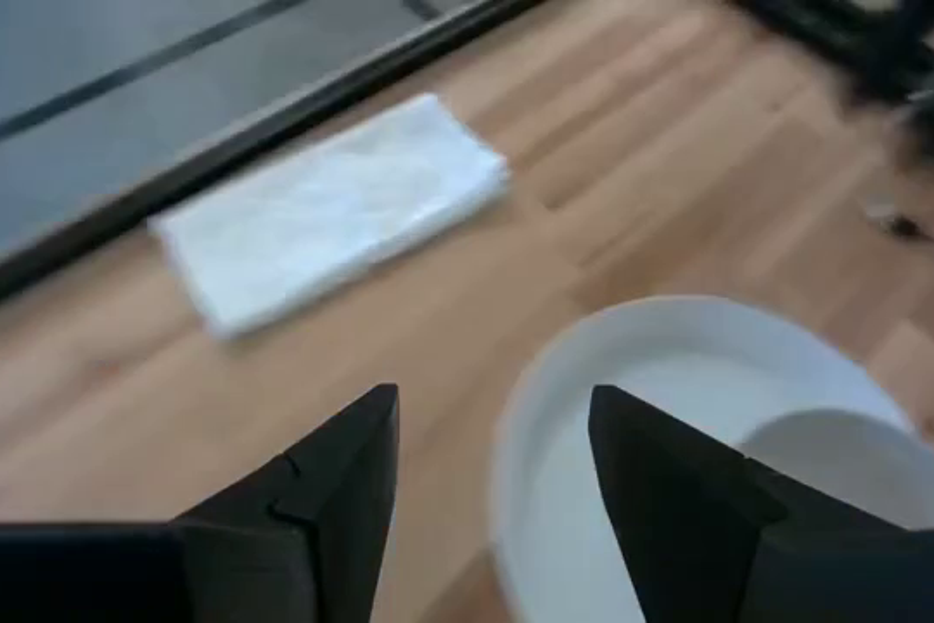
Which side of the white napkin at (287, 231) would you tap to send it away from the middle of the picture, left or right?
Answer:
right
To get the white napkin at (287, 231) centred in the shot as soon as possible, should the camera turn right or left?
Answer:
left
